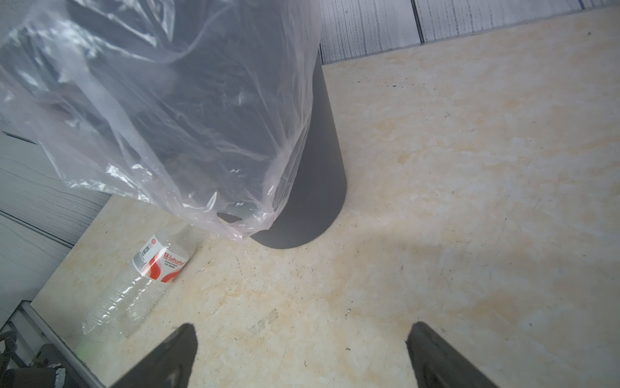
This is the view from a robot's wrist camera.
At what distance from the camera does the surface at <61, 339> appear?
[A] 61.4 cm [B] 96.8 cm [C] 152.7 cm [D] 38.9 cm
D
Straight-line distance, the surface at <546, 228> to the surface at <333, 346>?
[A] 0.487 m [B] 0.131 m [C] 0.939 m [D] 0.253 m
D
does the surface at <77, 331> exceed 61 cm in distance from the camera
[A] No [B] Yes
A
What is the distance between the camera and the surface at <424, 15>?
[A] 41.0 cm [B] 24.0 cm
A
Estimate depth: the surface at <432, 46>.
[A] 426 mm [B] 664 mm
A
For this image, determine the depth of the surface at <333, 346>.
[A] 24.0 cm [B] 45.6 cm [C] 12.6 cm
A
